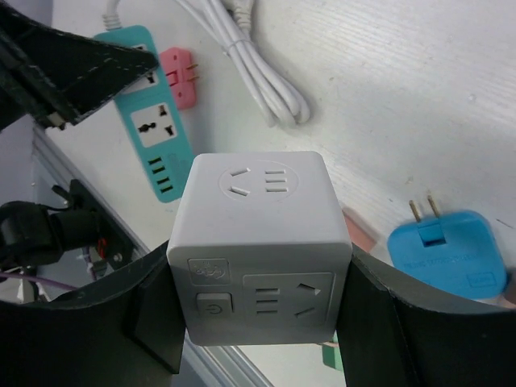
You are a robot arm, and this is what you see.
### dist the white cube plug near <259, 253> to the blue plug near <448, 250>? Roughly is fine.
7in

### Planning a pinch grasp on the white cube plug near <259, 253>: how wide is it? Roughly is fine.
2in

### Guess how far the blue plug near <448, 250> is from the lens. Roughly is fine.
8in

